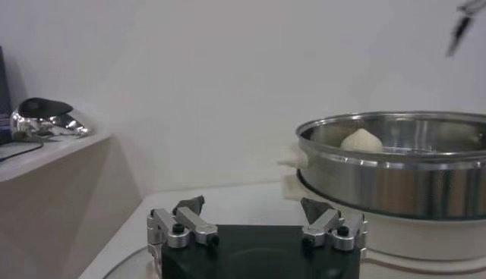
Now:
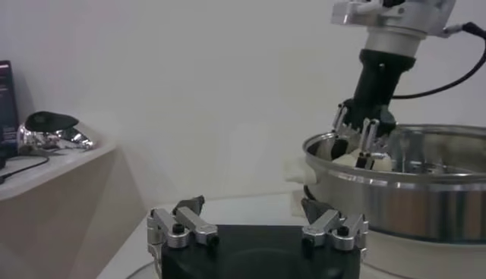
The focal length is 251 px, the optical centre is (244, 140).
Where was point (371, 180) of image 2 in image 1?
[362, 161]
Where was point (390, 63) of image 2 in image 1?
moved
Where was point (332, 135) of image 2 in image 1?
[325, 121]
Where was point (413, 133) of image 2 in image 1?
[405, 119]
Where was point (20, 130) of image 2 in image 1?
[13, 117]
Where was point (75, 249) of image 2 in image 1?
[71, 236]
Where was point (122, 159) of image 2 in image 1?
[117, 147]
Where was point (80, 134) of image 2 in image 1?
[75, 121]
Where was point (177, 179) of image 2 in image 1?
[172, 166]
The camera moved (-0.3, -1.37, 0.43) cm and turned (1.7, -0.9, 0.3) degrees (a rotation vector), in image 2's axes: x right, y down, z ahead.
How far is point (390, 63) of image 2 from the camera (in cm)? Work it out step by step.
Match in image 1: it moved, so can't triangulate
Depth by eye ≈ 31.5 cm
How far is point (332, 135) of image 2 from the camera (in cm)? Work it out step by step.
Match in image 1: (325, 121)
Lens distortion: small
Without the rotation = (325, 121) rotated by (-1.7, 0.9, -0.3) degrees = (329, 128)
Parallax in y = 128 - 135 = -7 px, too small to triangulate
Depth by eye ≈ 46.9 cm
